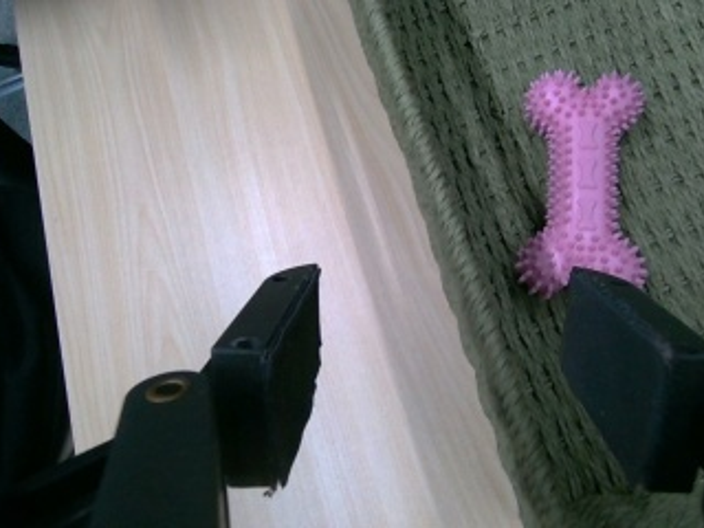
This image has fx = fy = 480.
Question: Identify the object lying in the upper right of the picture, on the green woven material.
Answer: It is a pink bone-shaped toy with small nubs all over it.

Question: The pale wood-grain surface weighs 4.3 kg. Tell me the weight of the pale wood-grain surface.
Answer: The pale wood-grain surface weighs 4.3 kg.

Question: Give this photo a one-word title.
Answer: Playtime

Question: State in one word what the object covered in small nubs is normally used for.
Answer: Chewing

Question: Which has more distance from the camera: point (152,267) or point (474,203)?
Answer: point (152,267)

